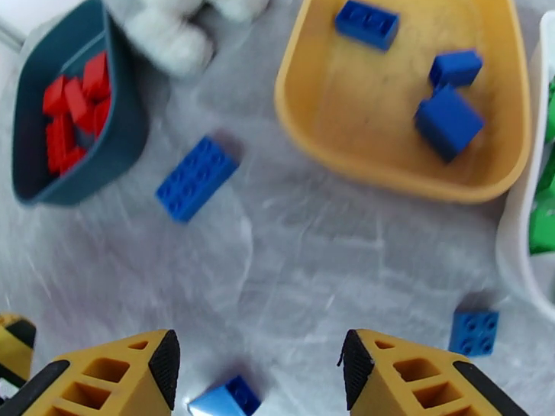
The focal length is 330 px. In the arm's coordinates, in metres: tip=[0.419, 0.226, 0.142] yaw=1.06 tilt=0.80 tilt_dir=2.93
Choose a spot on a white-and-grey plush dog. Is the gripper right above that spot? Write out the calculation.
White-and-grey plush dog: pixel (181, 6)
Where the gripper would land: (316, 306)
Error right in the image ≈ -0.089 m
Error up in the image ≈ 0.238 m
Image right, in the arm's axes = (cos(yaw), sin(yaw)) = (cos(1.06), sin(1.06)) = (0.489, 0.872)
Image up, in the arm's axes = (-sin(yaw), cos(yaw)) = (-0.872, 0.489)
Move = error right × image right + error up × image up = -0.089 × (0.489, 0.872) + 0.238 × (-0.872, 0.489) = (-0.251, 0.039) m
New position = tip + move = (0.419, 0.226) + (-0.251, 0.039) = (0.168, 0.265) m
Length of the move = √((-0.251)² + 0.039²) = 0.254 m
Lined up (within 0.02 m)? 0.254 ≥ 0.02, so no
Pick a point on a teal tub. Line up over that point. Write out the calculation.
Teal tub: pixel (116, 120)
Where the gripper would land: (316, 306)
Error right in the image ≈ -0.140 m
Error up in the image ≈ 0.137 m
Image right, in the arm's axes = (cos(yaw), sin(yaw)) = (cos(1.06), sin(1.06)) = (0.489, 0.872)
Image up, in the arm's axes = (-sin(yaw), cos(yaw)) = (-0.872, 0.489)
Move = error right × image right + error up × image up = -0.140 × (0.489, 0.872) + 0.137 × (-0.872, 0.489) = (-0.188, -0.055) m
New position = tip + move = (0.419, 0.226) + (-0.188, -0.055) = (0.231, 0.171) m
Length of the move = √((-0.188)² + (-0.055)²) = 0.196 m
Lined up to begin with (within 0.02 m)? 0.196 ≥ 0.02, so no
